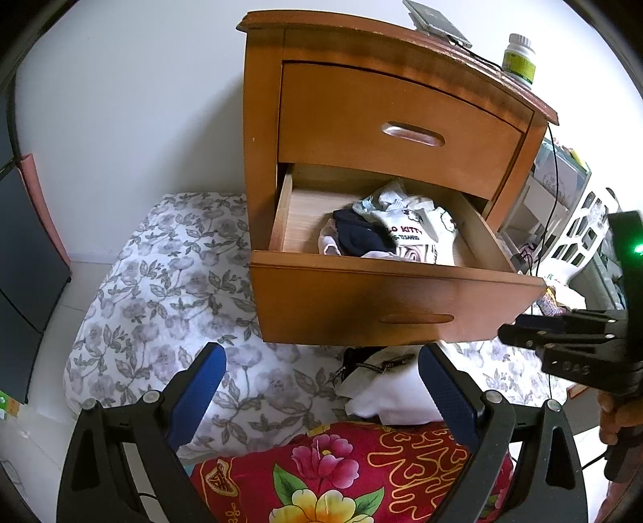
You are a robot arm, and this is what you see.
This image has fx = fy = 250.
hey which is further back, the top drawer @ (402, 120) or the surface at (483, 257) the surface at (483, 257)
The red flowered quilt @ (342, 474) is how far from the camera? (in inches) approximately 7.1 inches
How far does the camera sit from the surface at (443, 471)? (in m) approximately 0.171 metres
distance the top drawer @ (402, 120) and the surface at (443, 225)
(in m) approximately 0.220 metres
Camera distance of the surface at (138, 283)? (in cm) approximately 47.3 centimetres
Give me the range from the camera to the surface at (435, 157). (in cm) approximately 31.3 centimetres
